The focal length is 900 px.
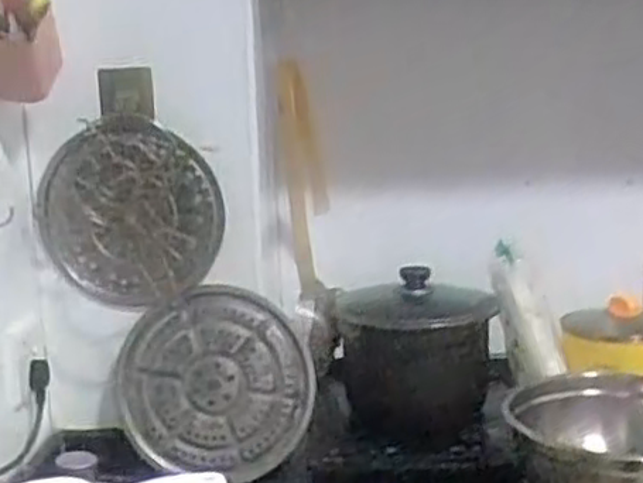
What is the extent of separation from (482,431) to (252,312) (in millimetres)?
326

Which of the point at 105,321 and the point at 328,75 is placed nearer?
the point at 105,321

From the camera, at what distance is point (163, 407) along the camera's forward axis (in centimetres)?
110.8

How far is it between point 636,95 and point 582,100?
9.6 centimetres

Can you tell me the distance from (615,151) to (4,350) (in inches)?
43.26

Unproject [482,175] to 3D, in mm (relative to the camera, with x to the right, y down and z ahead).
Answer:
(265, -108, 1484)

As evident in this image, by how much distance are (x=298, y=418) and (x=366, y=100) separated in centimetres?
51.5

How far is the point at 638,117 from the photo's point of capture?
1.562m

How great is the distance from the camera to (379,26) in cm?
126.7

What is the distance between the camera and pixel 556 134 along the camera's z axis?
1.546 metres

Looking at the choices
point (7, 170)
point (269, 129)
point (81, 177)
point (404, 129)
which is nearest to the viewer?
point (7, 170)

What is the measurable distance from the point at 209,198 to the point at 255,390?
24.3cm

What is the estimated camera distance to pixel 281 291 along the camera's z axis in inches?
56.87

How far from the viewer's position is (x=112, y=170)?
103.7cm

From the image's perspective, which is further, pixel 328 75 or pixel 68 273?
pixel 328 75

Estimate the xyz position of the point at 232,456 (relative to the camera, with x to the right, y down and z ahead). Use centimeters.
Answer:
(-10.9, 26.3, 109.7)

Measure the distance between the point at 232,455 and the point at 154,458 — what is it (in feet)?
0.320

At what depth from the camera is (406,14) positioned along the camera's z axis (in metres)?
1.270

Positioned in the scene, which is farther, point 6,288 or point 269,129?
point 269,129

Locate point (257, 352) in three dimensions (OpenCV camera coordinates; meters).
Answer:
(-0.079, 0.137, 1.111)

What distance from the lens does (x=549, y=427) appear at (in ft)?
3.379

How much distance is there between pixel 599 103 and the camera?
1521 millimetres

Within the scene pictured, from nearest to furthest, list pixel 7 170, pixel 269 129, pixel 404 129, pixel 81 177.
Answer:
pixel 7 170 < pixel 81 177 < pixel 269 129 < pixel 404 129
